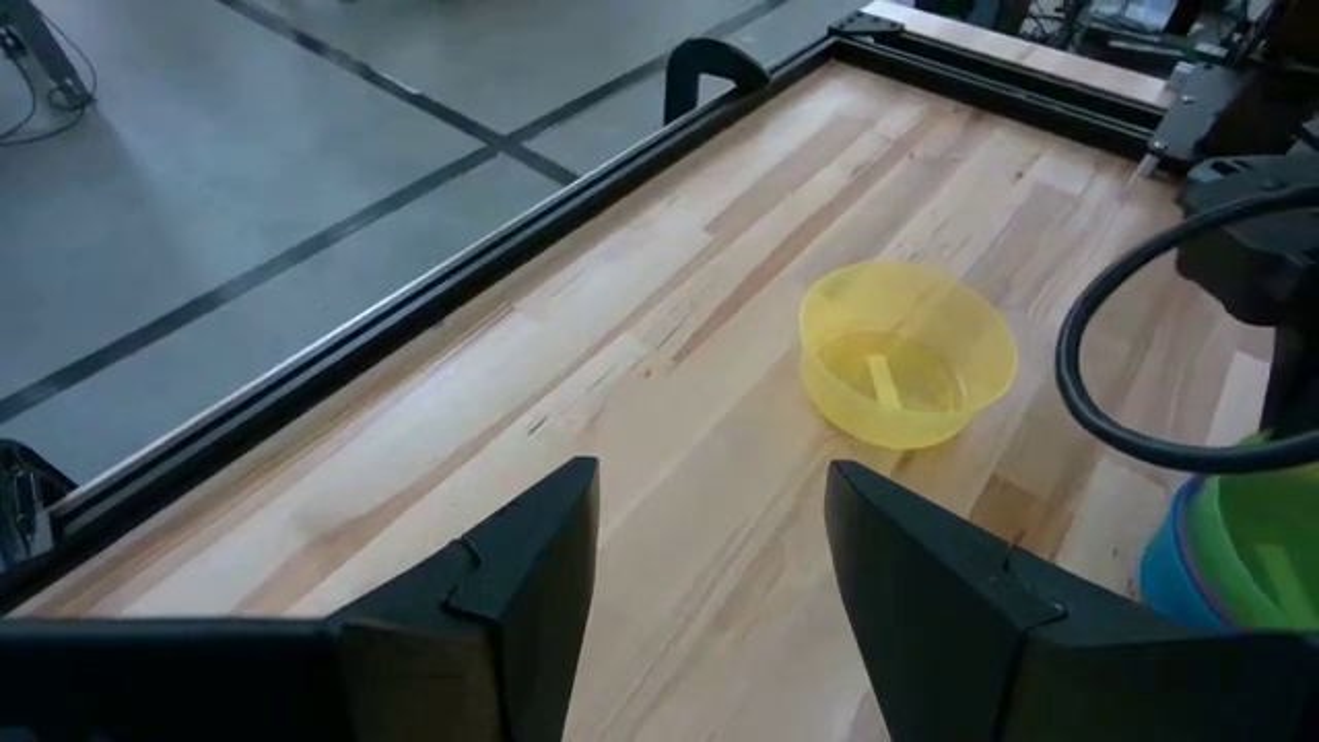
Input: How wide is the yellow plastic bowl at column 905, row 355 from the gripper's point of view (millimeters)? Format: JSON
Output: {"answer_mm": 118}
